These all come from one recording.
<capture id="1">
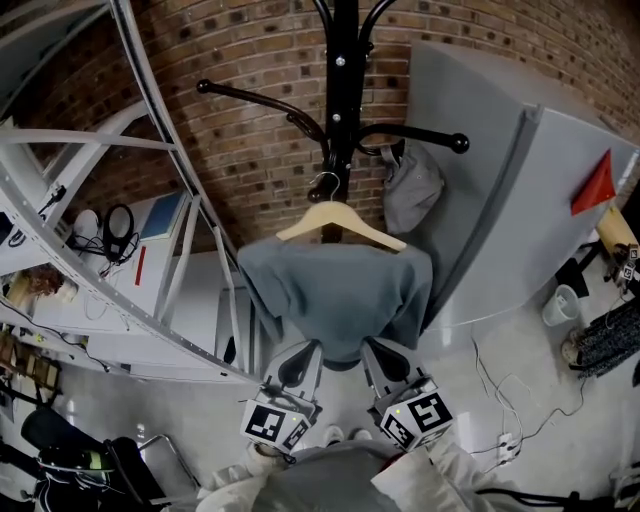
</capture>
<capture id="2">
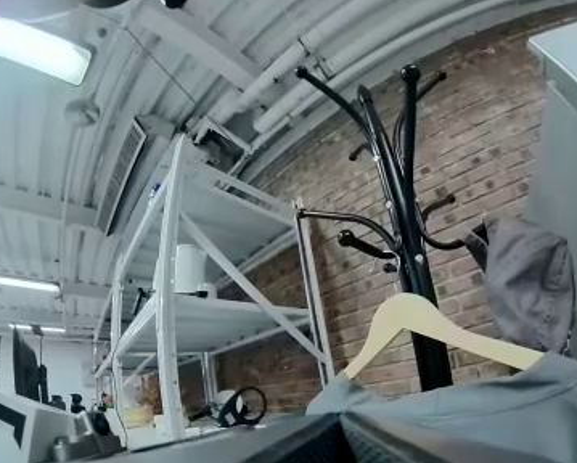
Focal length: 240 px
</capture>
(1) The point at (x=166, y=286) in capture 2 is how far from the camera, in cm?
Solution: 59.0 centimeters
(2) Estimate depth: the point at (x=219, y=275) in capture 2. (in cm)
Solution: 156.7 centimeters
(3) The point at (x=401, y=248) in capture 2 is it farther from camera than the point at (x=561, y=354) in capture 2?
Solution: yep
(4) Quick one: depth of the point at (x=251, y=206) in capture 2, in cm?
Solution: 104.6 centimeters
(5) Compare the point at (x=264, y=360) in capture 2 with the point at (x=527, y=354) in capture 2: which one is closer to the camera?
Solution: the point at (x=527, y=354) in capture 2
